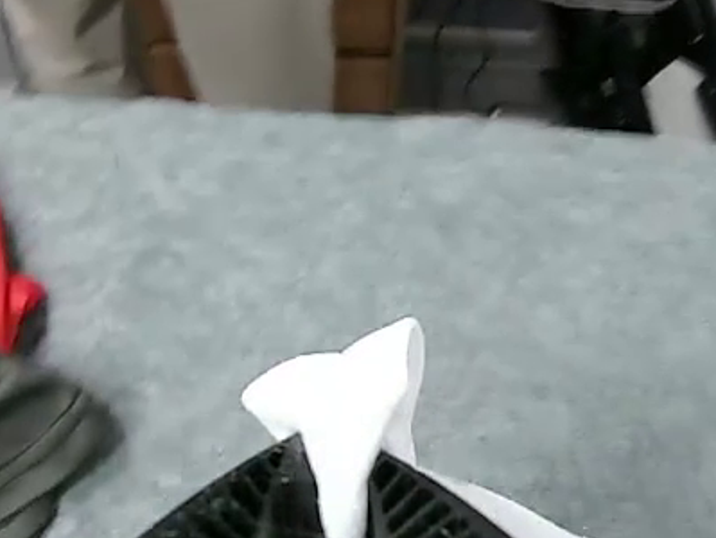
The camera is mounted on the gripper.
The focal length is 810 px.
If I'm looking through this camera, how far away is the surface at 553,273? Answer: The z-distance from the camera to the surface at 553,273 is 0.408 meters.
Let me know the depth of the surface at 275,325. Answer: The surface at 275,325 appears at a camera distance of 0.381 meters.
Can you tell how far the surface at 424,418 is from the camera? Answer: The camera is separated from the surface at 424,418 by 0.358 meters.
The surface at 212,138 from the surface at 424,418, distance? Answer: The 3D distance between the surface at 212,138 and the surface at 424,418 comes to 0.196 meters.
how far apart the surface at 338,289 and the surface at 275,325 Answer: The surface at 275,325 lies at a distance from the surface at 338,289 of about 0.036 meters.
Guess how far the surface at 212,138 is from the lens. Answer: The distance between the camera and the surface at 212,138 comes out to 0.447 meters.
